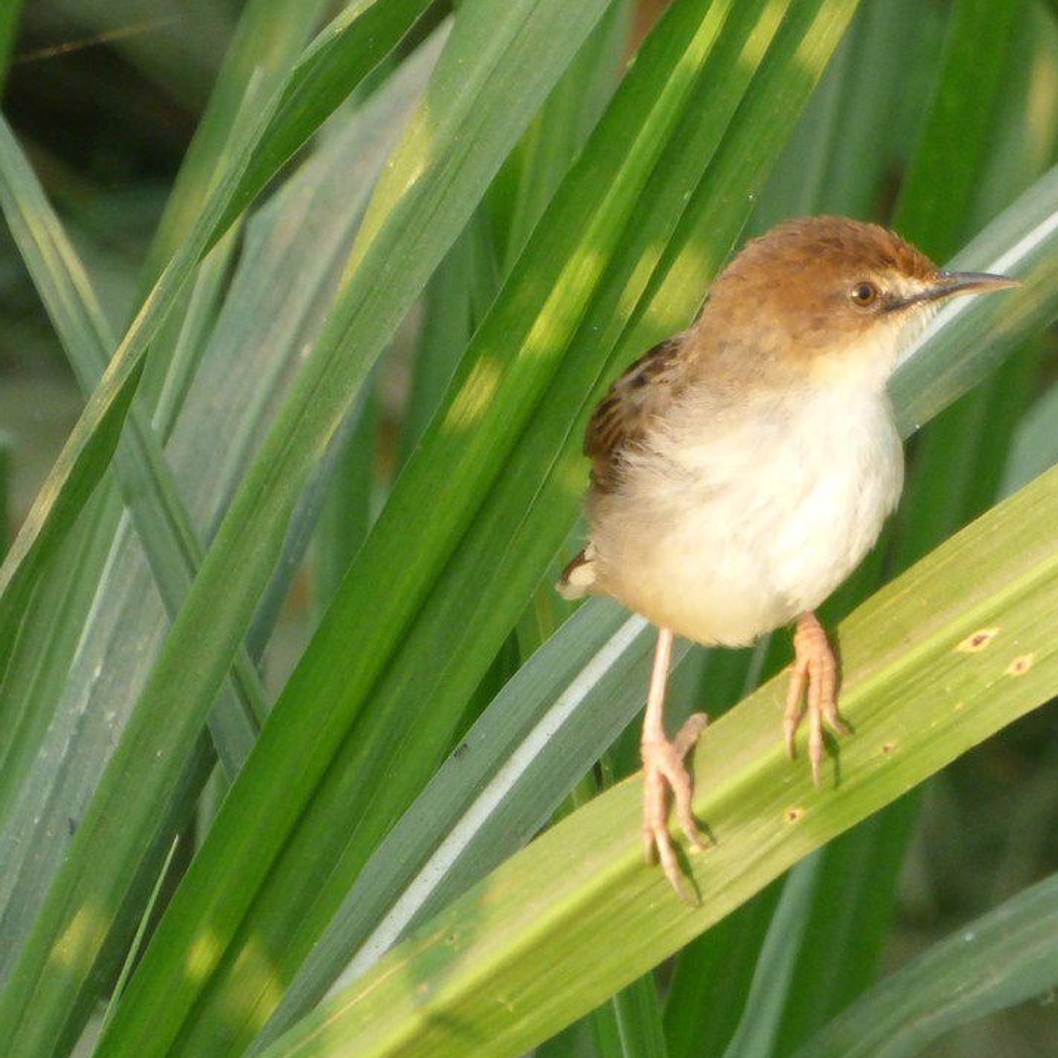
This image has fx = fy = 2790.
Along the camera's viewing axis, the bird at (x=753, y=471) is 31 centimetres out.
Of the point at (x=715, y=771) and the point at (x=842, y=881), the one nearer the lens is the point at (x=715, y=771).
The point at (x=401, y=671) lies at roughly 27 centimetres from the camera.
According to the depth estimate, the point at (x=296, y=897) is 27 centimetres from the camera.
